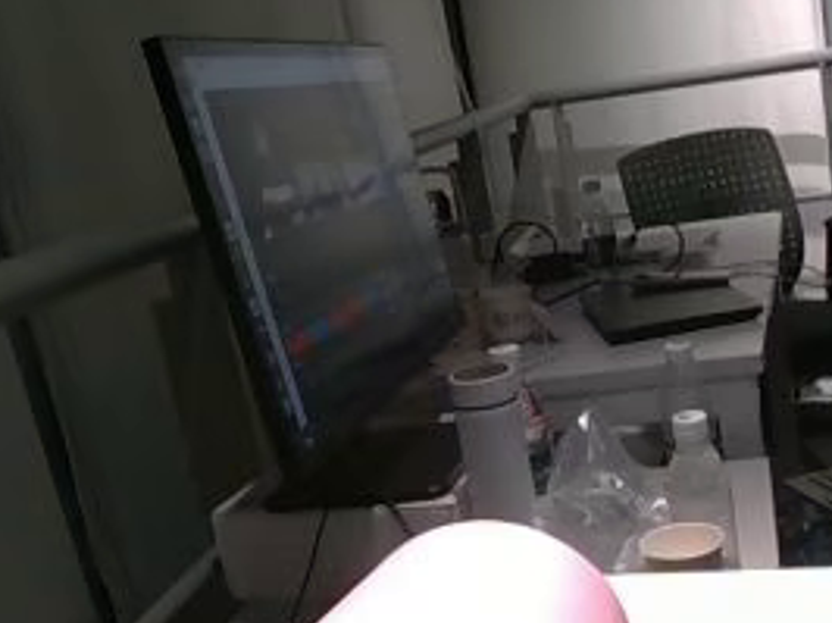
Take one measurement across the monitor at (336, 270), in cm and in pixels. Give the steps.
Real size ≈ 36.6 cm
Endpoints: (261, 42), (381, 404)
Size in the image = √((381 − 261)² + (404 − 42)²) = 381 px
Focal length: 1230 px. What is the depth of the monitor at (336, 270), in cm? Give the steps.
Distance = focal length × real size / size in the image = 1230 × 36.6 / 381 = 118.2 cm
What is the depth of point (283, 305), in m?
1.05
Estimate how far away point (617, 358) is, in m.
1.64
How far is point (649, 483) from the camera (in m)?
1.28
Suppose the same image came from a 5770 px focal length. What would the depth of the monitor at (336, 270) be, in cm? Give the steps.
Distance = focal length × real size / size in the image = 5770 × 36.6 / 381 = 554.3 cm
